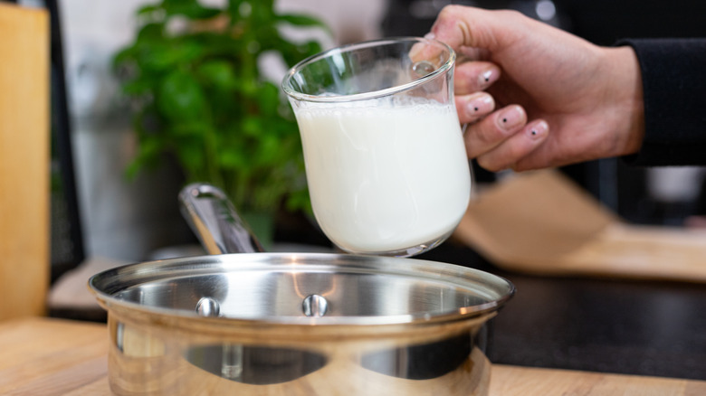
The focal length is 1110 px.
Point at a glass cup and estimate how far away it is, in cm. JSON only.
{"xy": [382, 145], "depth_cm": 47.9}
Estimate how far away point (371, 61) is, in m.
0.53
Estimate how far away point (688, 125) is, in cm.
62.9
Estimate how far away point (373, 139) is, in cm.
47.9
